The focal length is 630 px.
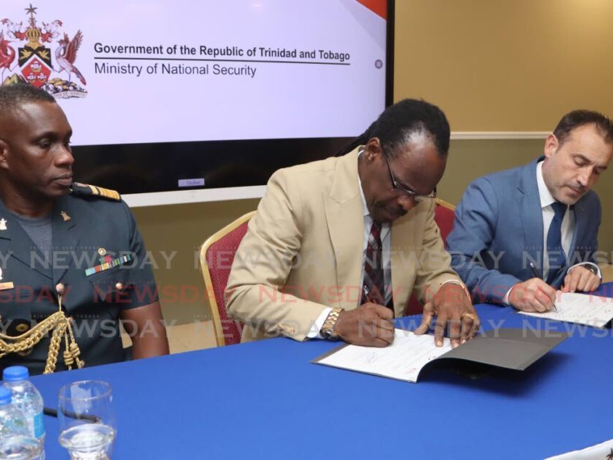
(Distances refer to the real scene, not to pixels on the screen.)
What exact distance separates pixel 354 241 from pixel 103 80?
1.74m

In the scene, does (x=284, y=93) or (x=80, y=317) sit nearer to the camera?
(x=80, y=317)

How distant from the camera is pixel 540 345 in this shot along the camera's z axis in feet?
4.48

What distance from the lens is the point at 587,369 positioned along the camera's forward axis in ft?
4.51

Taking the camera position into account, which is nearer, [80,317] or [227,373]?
[227,373]

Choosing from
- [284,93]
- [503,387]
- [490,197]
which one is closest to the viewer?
[503,387]

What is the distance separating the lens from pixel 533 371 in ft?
4.43

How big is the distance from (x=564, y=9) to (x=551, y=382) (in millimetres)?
4294

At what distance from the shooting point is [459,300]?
1633 millimetres

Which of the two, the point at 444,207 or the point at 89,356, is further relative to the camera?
the point at 444,207

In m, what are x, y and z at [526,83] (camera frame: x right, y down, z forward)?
(1.65, -1.10, 4.75)

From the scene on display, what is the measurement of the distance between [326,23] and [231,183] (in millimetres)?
1017

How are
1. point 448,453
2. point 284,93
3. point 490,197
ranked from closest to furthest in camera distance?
point 448,453 → point 490,197 → point 284,93

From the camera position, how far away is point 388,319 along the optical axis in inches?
58.2

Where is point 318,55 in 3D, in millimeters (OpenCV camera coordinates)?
(63, -954, 3435)

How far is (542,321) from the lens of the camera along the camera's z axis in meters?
1.72

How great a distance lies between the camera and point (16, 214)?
1.70m

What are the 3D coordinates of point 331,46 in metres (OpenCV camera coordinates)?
(0.14, -1.02, 3.47)

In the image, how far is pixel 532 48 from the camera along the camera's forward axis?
4.71 meters

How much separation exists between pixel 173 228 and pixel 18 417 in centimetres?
273

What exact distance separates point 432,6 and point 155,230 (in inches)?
92.4

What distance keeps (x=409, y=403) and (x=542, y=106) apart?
4.23 meters

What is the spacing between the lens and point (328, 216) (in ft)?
5.83
